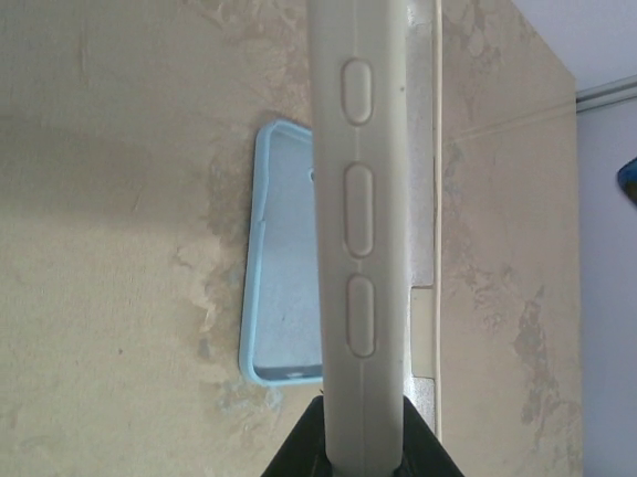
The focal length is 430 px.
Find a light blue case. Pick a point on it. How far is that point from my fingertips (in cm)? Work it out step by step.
Where the fingertips would meet: at (361, 419), depth: about 9.5 cm
Light blue case: at (281, 342), depth: about 25.1 cm
Ahead = object depth - fingertip depth = 25.1 - 9.5 = 15.6 cm
Right of the fingertips: about -4.4 cm
Down from the fingertips: about 1.1 cm
Straight-line distance = sqrt(ahead^2 + right^2 + down^2) = sqrt(15.6^2 + (-4.4)^2 + 1.1^2) = 16.2 cm
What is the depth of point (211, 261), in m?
0.224
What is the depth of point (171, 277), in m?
0.209
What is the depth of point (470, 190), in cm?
42.8
